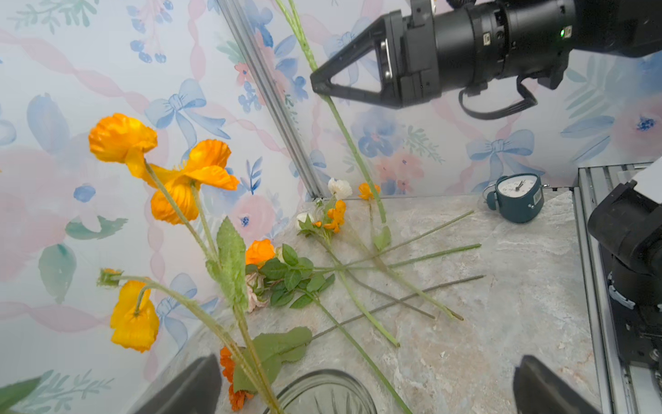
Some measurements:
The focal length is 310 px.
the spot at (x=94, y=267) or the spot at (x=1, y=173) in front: spot at (x=1, y=173)
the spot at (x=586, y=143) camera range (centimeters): 55.9
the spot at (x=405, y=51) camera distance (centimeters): 22.2
